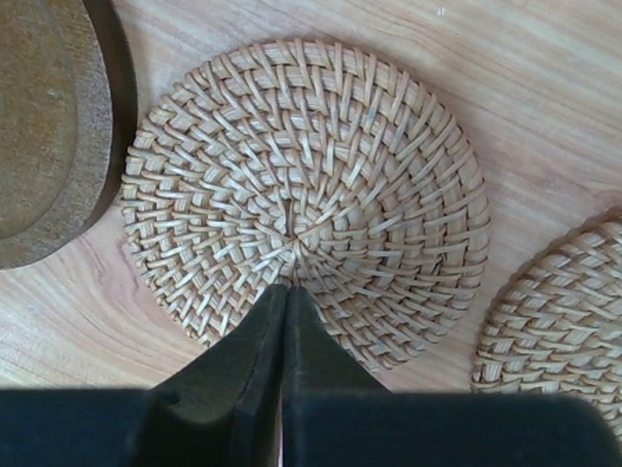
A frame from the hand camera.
Range to the woven tan coaster at <302, 197>?
Options: 21.1 centimeters | 13.7 centimeters
13.7 centimeters
What's the z-distance of the spot at <256, 106> from the camera?
Options: 51.1 centimeters | 25.9 centimeters | 13.1 centimeters
13.1 centimeters
camera to the spot at <446, 93> distance pls
Options: 21.6 centimeters | 12.6 centimeters | 7.4 centimeters
12.6 centimeters
What is the distance between the camera and the spot at <178, 362>?
Options: 52.7 centimeters | 17.7 centimeters | 30.5 centimeters
17.7 centimeters
Tell me how far into the scene the spot at <219, 53> sits, measured from the camera.
Options: 20.1 centimeters | 13.2 centimeters | 30.4 centimeters | 46.0 centimeters
13.2 centimeters
distance camera the spot at <326, 42>
Options: 12.6 centimeters | 18.9 centimeters
12.6 centimeters
What distance separates the spot at <119, 153> from the camera?
Options: 7.3 centimeters | 14.4 centimeters | 3.7 centimeters | 1.9 centimeters
14.4 centimeters
